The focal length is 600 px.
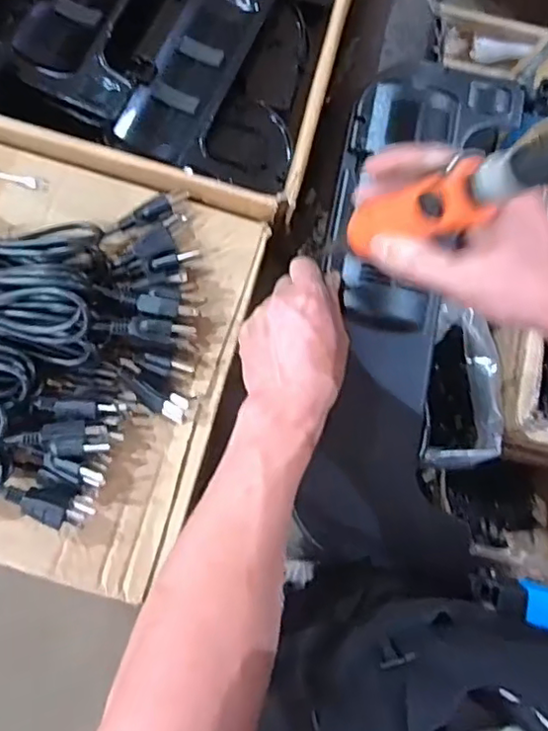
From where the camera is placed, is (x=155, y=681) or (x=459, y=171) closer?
(x=459, y=171)

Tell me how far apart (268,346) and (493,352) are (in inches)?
11.58

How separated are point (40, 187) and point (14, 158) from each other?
0.038 m

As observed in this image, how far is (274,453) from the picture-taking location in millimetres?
456

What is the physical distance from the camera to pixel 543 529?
81.2 centimetres

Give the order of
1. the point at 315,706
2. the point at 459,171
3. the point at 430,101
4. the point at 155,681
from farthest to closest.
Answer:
the point at 430,101
the point at 315,706
the point at 155,681
the point at 459,171

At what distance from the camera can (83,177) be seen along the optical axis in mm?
543

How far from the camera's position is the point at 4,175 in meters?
0.528

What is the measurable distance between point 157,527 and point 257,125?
0.465 m

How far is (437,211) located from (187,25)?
498 mm

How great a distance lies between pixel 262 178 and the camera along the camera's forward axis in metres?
0.699

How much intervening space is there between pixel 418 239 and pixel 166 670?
0.287 meters

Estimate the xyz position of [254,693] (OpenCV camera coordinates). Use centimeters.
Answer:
(-1.3, 18.6, 40.2)

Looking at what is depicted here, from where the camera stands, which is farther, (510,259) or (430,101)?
(430,101)

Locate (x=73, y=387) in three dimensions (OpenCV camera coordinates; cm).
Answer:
(-18.1, 1.4, 54.6)

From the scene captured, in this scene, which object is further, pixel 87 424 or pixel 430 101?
pixel 430 101

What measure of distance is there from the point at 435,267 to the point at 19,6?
585mm

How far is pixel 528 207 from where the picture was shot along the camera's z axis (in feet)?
1.129

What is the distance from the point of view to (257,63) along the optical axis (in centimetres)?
70.7

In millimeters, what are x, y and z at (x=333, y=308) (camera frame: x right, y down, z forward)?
(50, -53, 507)

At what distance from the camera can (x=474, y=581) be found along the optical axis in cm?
56.4

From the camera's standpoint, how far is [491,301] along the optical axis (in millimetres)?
368

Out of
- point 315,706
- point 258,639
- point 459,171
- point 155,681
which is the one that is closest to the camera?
point 459,171
